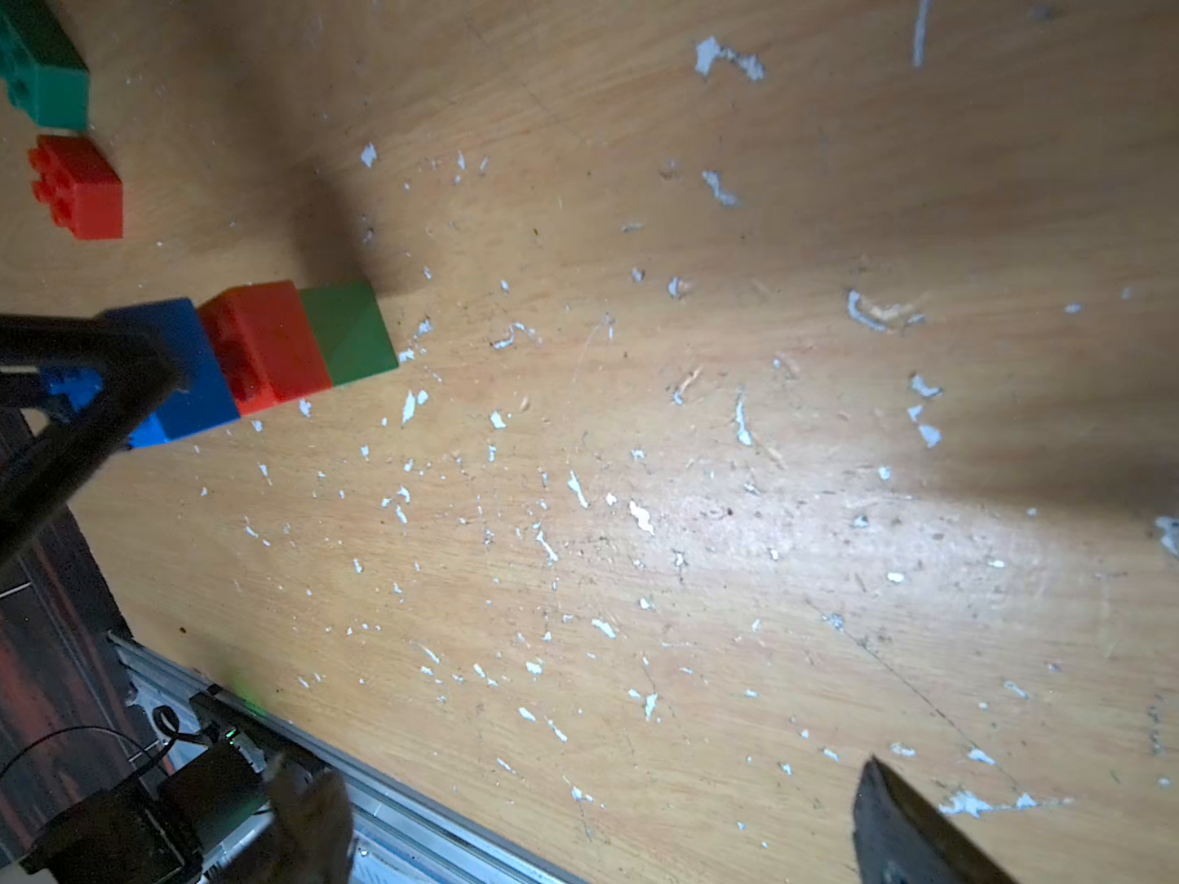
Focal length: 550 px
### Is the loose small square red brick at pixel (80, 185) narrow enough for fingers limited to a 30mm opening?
No

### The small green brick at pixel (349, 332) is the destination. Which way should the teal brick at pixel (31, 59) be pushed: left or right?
right

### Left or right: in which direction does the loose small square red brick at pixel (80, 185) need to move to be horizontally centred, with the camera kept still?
right

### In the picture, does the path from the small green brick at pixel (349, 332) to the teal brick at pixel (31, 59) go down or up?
up

